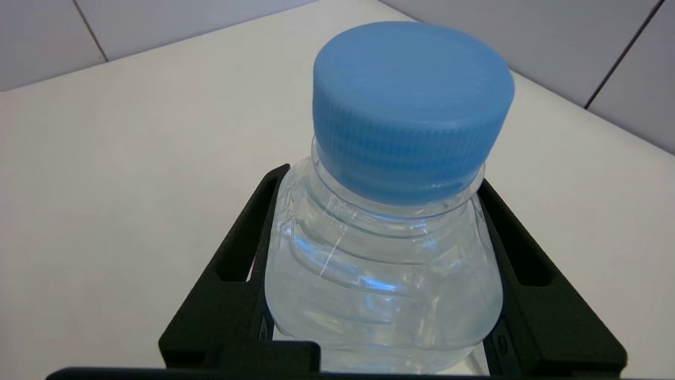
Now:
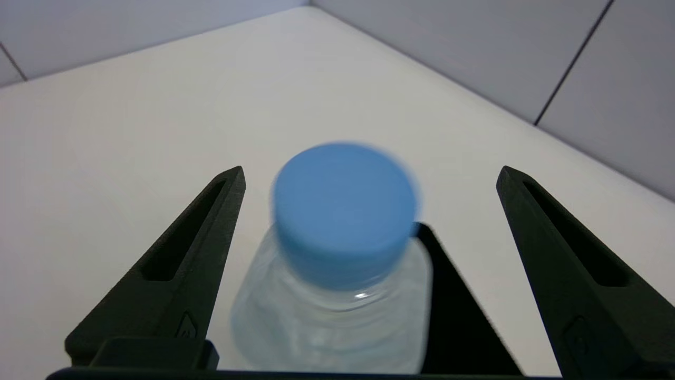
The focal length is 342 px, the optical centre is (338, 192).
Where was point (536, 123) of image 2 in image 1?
[586, 107]
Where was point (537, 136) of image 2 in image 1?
[585, 119]
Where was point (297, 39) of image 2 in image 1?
[343, 26]
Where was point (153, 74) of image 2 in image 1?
[212, 58]
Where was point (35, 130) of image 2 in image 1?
[115, 108]
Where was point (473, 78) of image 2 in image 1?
[520, 63]
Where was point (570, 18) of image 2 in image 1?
out of view
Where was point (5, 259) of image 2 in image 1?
[106, 216]
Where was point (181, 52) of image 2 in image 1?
[236, 38]
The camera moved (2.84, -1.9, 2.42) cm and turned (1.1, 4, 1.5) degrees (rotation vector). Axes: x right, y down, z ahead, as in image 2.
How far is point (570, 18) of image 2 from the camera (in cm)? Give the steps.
In image 1: out of view, so can't triangulate
Depth ≈ 32.1 cm
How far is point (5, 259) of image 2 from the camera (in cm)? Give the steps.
In image 1: (106, 216)
Lens distortion: small
Corrected for the turn = (106, 216) rotated by (-1.1, -4, -1.5) degrees = (70, 231)
Parallax in x = 70 − 5 = 65 px
Pixels from centre = 70 − 338 = -268 px
Depth = (focal length × move right − pixels from centre × move ahead) / parallax = (342 × 2.84 − (-268) × 2.42) / 65 = (971.28 − (-648.56)) / 65 = 1619.84 / 65 = 24.9 cm
